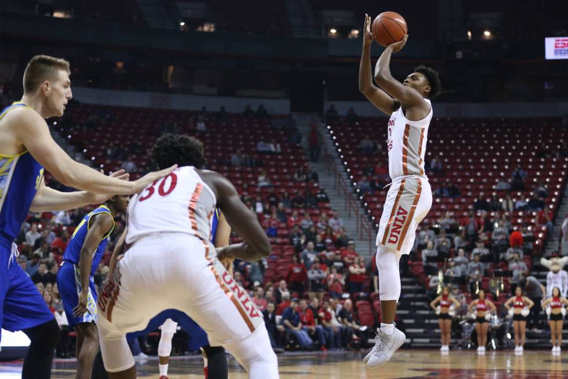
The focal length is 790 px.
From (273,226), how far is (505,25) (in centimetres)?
1528

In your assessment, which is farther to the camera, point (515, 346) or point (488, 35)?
point (488, 35)

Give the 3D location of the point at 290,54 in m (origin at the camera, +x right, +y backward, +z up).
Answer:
(0.24, -28.25, 4.80)

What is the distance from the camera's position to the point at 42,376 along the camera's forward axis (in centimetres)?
470

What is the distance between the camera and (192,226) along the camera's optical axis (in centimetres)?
407

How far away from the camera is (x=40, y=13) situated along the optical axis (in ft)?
86.4

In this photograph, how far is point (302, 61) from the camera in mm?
29531

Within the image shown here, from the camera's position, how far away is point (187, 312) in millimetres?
4070

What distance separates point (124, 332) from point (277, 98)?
26.5 meters

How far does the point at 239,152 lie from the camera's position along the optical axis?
25.3m

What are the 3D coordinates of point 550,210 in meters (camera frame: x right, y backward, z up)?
(7.75, -23.00, -0.62)

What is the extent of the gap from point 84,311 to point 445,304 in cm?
1175

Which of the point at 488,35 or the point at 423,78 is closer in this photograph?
the point at 423,78

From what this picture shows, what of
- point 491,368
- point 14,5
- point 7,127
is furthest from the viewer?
point 14,5

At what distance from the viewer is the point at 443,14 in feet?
101

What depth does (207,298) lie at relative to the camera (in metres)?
3.93

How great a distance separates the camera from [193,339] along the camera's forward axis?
5973 millimetres

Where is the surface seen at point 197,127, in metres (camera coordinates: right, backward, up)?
(-2.93, -26.94, 2.11)

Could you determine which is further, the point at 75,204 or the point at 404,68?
the point at 404,68

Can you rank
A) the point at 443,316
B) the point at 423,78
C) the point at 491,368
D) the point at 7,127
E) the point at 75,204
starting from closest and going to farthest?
the point at 7,127 < the point at 75,204 < the point at 423,78 < the point at 491,368 < the point at 443,316

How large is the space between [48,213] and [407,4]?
704 inches

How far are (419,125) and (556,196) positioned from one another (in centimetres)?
1888

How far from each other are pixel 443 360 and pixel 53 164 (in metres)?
10.4
